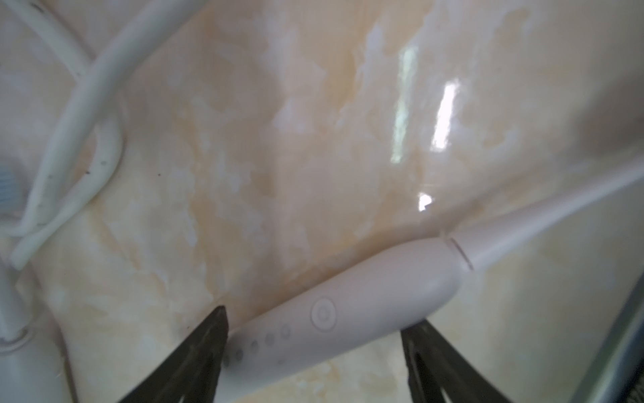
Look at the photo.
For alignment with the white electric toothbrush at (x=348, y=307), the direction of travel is right.
